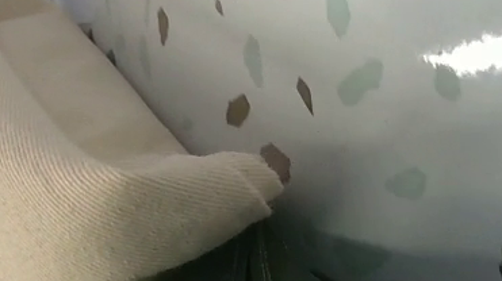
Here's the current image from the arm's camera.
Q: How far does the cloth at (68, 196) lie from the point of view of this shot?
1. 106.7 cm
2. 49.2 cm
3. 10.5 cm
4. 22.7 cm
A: 3. 10.5 cm
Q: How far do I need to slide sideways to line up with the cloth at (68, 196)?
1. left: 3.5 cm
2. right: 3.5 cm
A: 1. left: 3.5 cm
